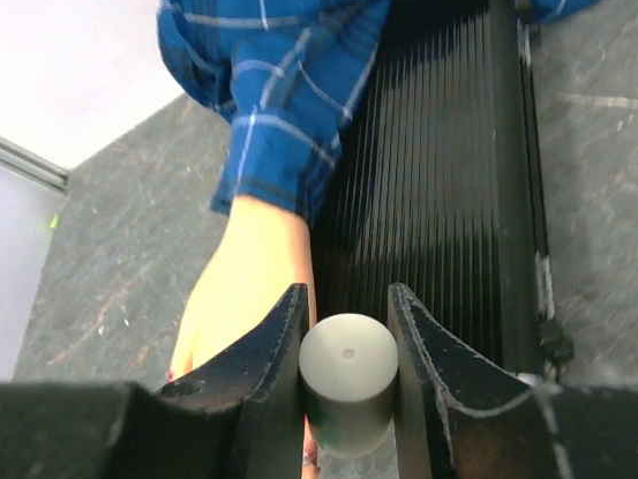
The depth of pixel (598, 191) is 28.8 cm.
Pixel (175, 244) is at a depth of 55.1 cm.
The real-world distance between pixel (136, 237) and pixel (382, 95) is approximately 38.6 cm.
